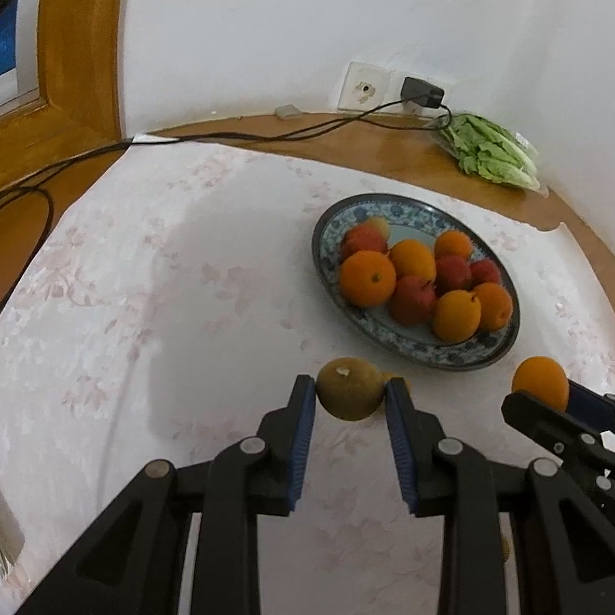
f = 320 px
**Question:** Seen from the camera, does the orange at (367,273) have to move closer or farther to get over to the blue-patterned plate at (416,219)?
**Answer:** Farther

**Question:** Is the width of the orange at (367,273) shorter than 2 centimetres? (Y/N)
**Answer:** N

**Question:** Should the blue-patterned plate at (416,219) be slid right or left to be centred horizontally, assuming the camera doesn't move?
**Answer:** Left

